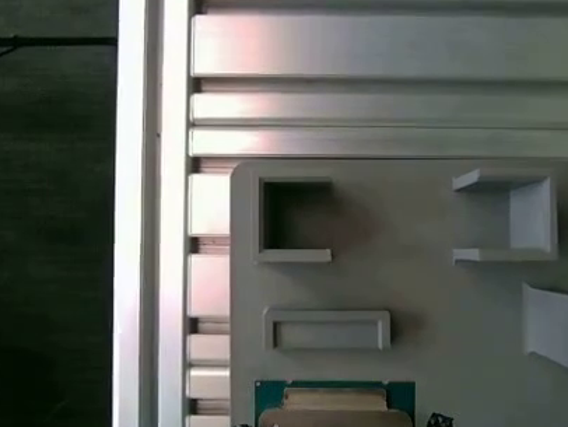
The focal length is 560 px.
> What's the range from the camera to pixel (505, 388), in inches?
10.2 inches
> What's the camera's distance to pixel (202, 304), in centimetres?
27.4 centimetres
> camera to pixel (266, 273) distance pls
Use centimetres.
26.7 centimetres
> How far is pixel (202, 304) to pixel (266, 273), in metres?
0.036 metres
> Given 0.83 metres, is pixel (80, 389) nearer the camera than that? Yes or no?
No
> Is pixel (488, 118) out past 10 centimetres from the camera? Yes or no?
Yes
